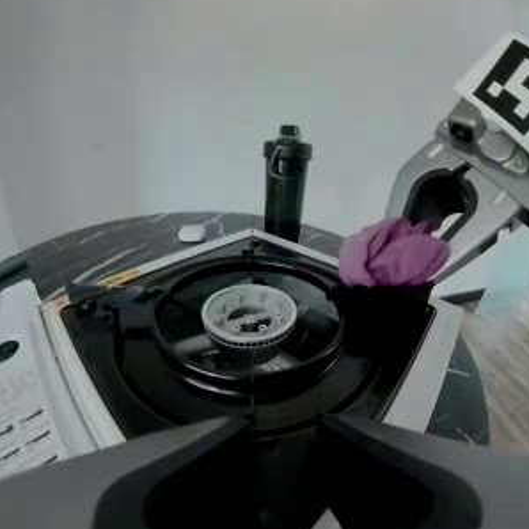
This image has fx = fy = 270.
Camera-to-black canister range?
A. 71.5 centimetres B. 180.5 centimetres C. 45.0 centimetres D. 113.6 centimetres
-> C
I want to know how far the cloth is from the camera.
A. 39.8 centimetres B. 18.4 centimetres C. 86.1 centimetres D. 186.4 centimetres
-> B
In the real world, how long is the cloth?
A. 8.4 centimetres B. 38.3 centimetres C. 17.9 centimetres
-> A
